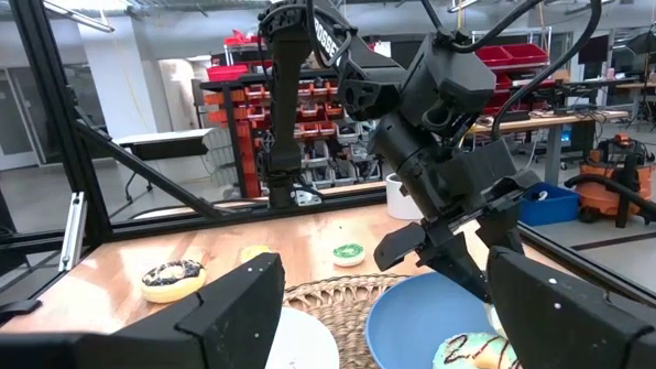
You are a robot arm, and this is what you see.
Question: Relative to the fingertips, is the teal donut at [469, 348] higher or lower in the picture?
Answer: The teal donut at [469, 348] is lower in the picture.

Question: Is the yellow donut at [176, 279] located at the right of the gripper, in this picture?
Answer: nope

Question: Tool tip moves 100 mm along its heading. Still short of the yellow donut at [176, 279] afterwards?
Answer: yep

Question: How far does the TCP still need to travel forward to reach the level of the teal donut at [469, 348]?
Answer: Roughly 127 mm ahead of the tips.

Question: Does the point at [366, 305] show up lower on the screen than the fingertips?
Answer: Yep.

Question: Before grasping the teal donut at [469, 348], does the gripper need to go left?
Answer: nope

